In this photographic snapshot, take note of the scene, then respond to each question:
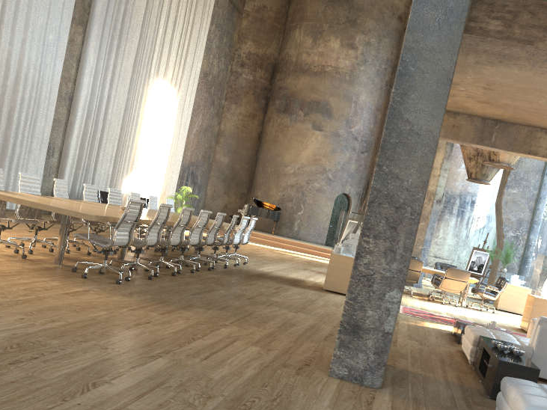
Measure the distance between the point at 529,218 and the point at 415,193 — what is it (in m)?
14.6

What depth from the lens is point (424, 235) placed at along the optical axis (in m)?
18.6

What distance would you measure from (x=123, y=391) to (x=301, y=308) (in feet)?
17.7

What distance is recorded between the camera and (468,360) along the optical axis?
24.6 ft

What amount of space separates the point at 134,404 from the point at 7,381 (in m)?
0.70

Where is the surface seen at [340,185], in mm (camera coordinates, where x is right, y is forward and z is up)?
(2763, 27036, 767)

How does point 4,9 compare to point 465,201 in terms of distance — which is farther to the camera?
point 465,201

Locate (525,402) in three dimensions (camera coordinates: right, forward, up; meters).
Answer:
(1.68, 4.19, -1.31)

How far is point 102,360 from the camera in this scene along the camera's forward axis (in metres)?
4.44

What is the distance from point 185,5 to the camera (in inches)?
849

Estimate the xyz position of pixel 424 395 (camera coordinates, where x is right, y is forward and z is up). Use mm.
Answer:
(1263, 5317, -1589)

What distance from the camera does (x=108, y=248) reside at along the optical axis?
829cm

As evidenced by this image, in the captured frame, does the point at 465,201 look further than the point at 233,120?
No

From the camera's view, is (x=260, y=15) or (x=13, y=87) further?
(x=260, y=15)

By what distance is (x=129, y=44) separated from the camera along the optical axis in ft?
60.5

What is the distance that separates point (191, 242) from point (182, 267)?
0.63 meters

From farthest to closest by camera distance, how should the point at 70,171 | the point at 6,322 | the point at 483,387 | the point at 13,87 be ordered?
the point at 70,171, the point at 13,87, the point at 483,387, the point at 6,322

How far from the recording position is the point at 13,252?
864 cm

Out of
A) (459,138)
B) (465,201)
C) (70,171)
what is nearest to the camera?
(459,138)

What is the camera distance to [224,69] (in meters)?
27.0

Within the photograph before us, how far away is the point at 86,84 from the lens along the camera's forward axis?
54.6 ft

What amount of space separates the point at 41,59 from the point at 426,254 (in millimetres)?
11077

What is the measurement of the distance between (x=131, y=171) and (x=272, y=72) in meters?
11.0
